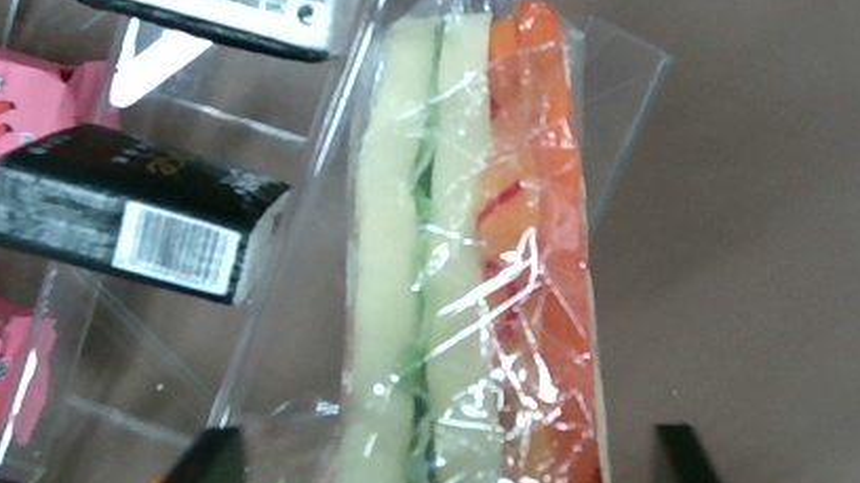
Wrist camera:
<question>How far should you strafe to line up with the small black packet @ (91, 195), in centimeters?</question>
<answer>10.5cm left</answer>
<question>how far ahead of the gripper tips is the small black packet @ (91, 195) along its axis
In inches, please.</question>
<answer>roughly 2.8in</answer>
